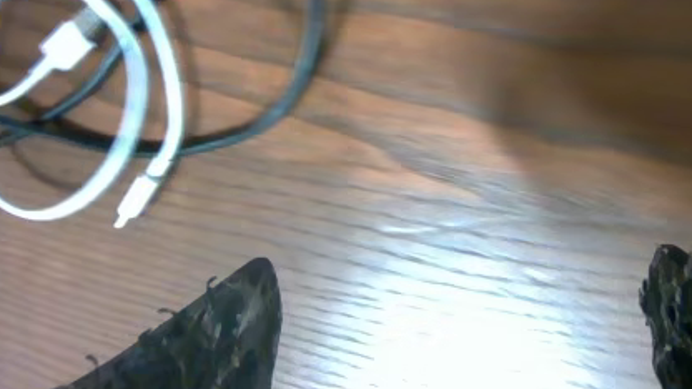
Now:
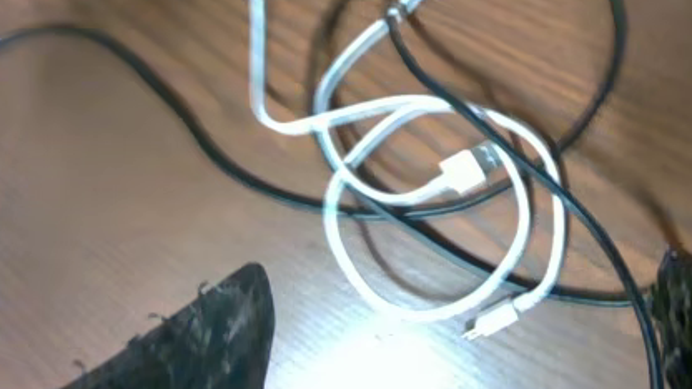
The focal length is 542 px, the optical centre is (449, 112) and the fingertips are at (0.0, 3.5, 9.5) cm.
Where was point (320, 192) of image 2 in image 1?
out of view
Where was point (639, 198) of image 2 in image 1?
[254, 1]
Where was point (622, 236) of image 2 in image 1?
[250, 52]
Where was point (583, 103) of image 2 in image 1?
out of view
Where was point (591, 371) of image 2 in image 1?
[257, 215]
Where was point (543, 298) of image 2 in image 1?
[178, 155]
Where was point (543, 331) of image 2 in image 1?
[202, 191]
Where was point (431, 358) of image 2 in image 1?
[101, 257]
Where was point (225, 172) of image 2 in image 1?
out of view
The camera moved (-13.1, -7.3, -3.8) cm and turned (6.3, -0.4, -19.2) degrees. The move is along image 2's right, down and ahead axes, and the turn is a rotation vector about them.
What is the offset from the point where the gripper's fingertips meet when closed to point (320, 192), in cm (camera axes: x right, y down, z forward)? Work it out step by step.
Same point in image 1: out of view, so can't triangulate
Estimated depth ~ 25.8 cm
Right of the camera = (x - centre x) * depth / focal length = (320 - 449) * 25.8 / 542 = -6.1 cm
Down from the camera = (y - centre y) * depth / focal length = (192 - 112) * 25.8 / 542 = 3.8 cm
From the fingertips = (right, down, depth) - fingertips = (-6.1, 3.8, 25.8) - (0.0, 3.5, 9.5) = (-6.1, 0.3, 16.3) cm
Between the fingers? no
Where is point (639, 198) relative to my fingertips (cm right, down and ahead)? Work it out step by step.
Same point in image 1: (254, 1)
Lens distortion: small
With the camera's turn undone = (254, 1) rotated by (-6.3, 0.4, 19.2) degrees = (299, 6)
Disparity in x = 299 - 639 = -340 px
Pixels from centre = 299 - 449 = -150 px
Depth = (focal length * move right - pixels from centre * move ahead) / disparity = (542 * (-13.1) - (-150) * (-3.8)) / (-340) = (-7100.2 - 570) / (-340) = -7670.2 / (-340) = 22.6 cm
Right of the camera = (x - centre x) * depth / focal length = (639 - 449) * 22.6 / 542 = 7.9 cm
Down from the camera = (y - centre y) * depth / focal length = (198 - 112) * 22.6 / 542 = 3.6 cm
From the fingertips = (right, down, depth) - fingertips = (7.9, 3.6, 22.6) - (0.0, 3.5, 9.5) = (7.9, 0.1, 13.1) cm
Between the fingers? no
